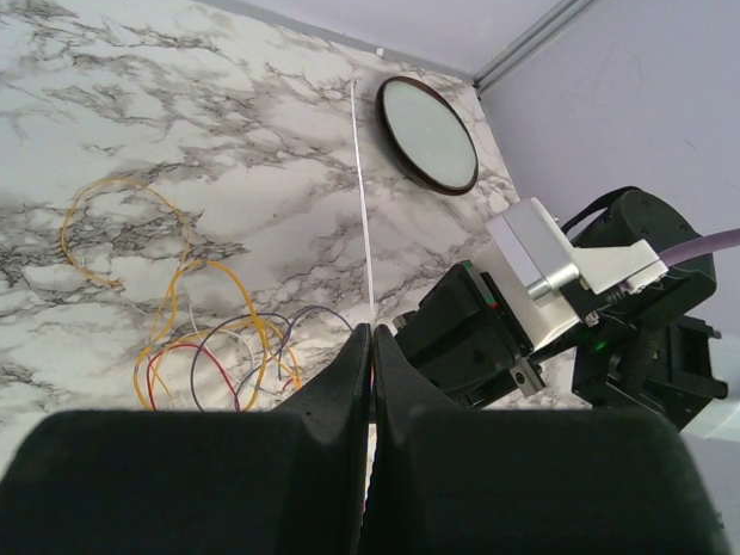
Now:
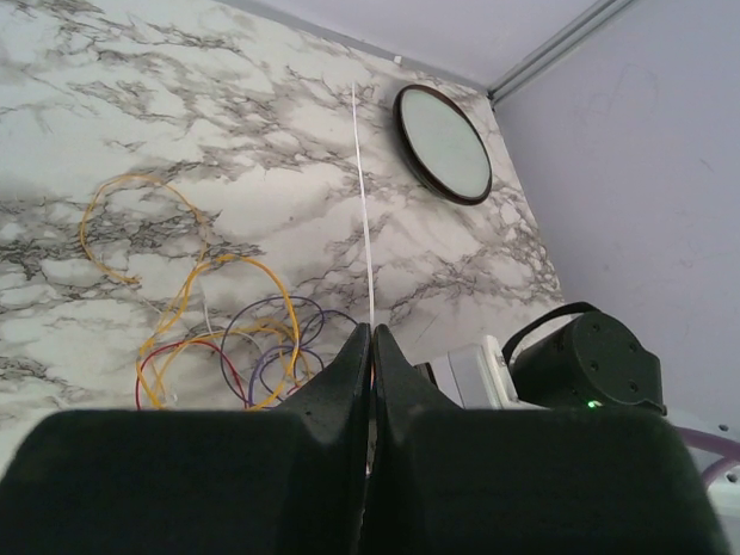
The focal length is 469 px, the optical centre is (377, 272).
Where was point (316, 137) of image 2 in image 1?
[299, 134]
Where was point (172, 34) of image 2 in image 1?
[148, 35]
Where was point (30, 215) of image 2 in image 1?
[10, 222]
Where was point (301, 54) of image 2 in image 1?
[280, 50]
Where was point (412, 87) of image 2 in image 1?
[395, 79]
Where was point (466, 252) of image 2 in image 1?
[453, 242]
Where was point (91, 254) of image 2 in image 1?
[73, 259]
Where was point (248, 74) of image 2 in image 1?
[227, 73]
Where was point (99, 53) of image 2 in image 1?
[74, 57]
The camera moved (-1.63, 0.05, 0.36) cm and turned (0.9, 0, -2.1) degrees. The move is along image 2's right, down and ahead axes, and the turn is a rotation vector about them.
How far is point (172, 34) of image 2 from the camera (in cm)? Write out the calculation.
In image 1: (148, 35)
Lens distortion: small
Without the rotation = (148, 35) rotated by (-0.9, 0, 2.1) degrees = (158, 36)
Parallax in x = 158 − 172 = -14 px
Pixels from centre = 158 − 377 = -219 px
Depth = (focal length × move right − pixels from centre × move ahead) ÷ parallax = (469 × (-1.63) − (-219) × 0.36) ÷ (-14) = (-764.47 − (-78.84)) ÷ (-14) = -685.63 ÷ (-14) = 49.0 cm
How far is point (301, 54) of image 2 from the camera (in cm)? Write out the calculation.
In image 1: (280, 50)
Lens distortion: small
Without the rotation = (280, 50) rotated by (-0.9, 0, 2.1) degrees = (289, 56)
Parallax in x = 289 − 301 = -12 px
Pixels from centre = 289 − 377 = -88 px
Depth = (focal length × move right − pixels from centre × move ahead) ÷ parallax = (469 × (-1.63) − (-88) × 0.36) ÷ (-12) = (-764.47 − (-31.68)) ÷ (-12) = -732.79 ÷ (-12) = 61.1 cm
